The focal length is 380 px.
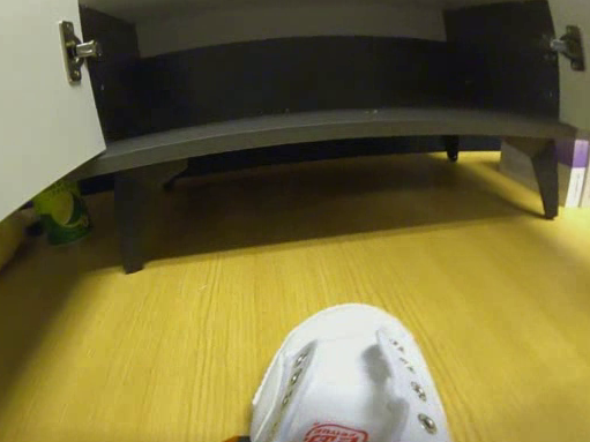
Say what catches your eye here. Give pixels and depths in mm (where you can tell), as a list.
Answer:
- white shoe (351, 414)
- wooden floor (102, 358): 223 mm

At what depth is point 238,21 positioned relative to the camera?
465 millimetres

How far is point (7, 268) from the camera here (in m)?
0.360

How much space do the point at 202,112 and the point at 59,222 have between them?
25.9 cm

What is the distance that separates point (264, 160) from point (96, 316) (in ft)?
1.347

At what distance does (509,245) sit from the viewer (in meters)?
0.317

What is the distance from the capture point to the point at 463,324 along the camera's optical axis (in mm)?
228

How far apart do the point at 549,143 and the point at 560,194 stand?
0.111 m

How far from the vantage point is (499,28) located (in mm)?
363

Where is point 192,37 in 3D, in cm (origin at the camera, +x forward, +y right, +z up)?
(46.4, -13.9, 31.0)

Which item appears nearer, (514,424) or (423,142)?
(514,424)

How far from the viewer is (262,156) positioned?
0.604 m

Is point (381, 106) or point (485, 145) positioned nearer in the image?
point (381, 106)

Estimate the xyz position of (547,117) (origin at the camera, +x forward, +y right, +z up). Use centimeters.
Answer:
(32.7, 28.2, 14.2)

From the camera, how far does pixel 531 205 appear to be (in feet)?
1.306

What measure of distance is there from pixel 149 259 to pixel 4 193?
0.707ft

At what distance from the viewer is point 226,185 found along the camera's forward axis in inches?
21.39

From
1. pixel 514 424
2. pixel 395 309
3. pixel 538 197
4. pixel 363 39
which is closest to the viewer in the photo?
pixel 514 424
